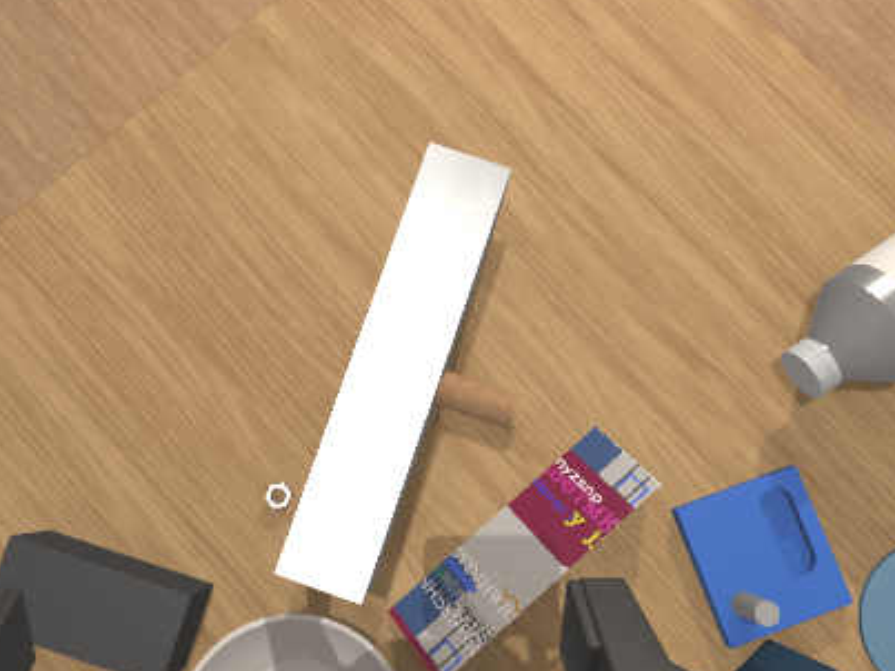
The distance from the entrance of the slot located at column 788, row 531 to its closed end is 0.7 cm.
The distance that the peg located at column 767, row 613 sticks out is 3.5 cm.
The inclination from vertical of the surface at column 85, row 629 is 90°.
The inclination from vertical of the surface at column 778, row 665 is 0°.
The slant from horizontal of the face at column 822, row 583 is 1°.
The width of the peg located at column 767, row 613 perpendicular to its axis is 1.3 cm.
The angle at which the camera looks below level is 81°.
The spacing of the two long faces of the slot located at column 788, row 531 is 1.8 cm.
